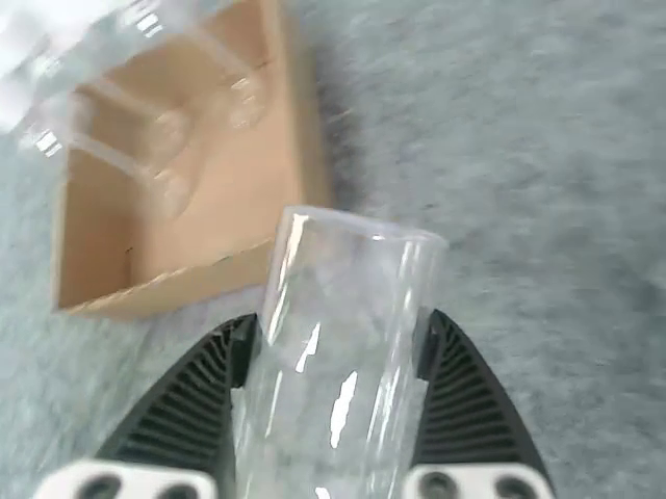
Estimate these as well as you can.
Who's farther from the camera here, the surface at (x=547, y=378) or the surface at (x=535, y=465)?
the surface at (x=547, y=378)

From the camera's point of view, is the surface at (x=541, y=85) more than 60 centimeters away?
no

I need the actual distance from the surface at (x=209, y=138) to the surface at (x=541, y=85), not the on-screen one.
23.1 centimeters

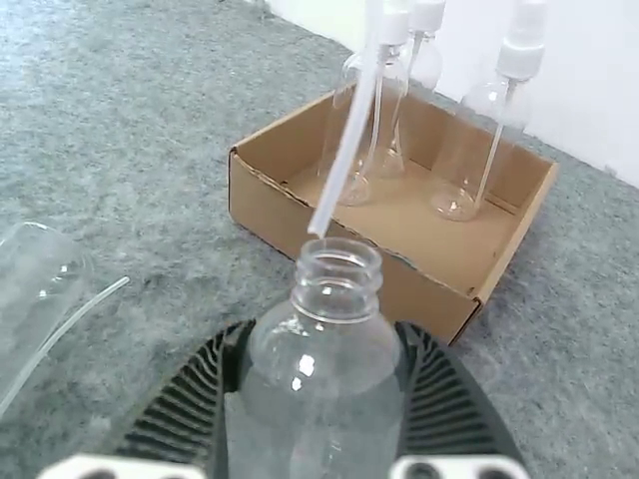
Who's farther from the camera here, the uncapped bottle at (x=328, y=338) or the surface at (x=583, y=240)?
the surface at (x=583, y=240)

From the camera's point of view, is the surface at (x=36, y=347) more than 10 centimeters away?
yes

I need the actual distance from the surface at (x=583, y=240) to the uncapped bottle at (x=328, y=338), not the on-screen one.
32.5 centimeters

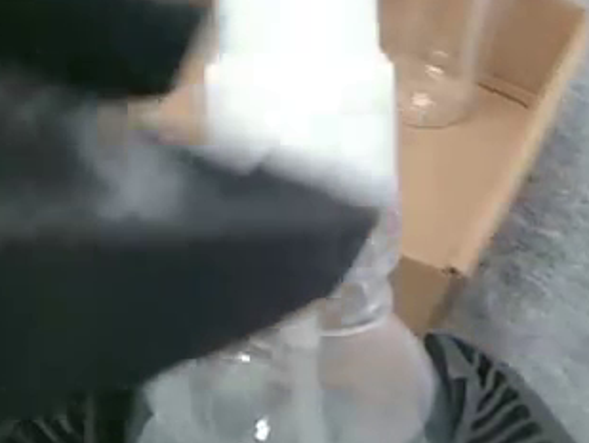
Who's farther from the camera here, the surface at (x=450, y=92) or the surface at (x=254, y=73)?
the surface at (x=450, y=92)

From the camera's point of view, is the surface at (x=338, y=195) more than 20 centimeters away?
no

I need the actual distance from the surface at (x=130, y=436) to the surface at (x=418, y=302), not the on-screen one.
14.4 centimeters

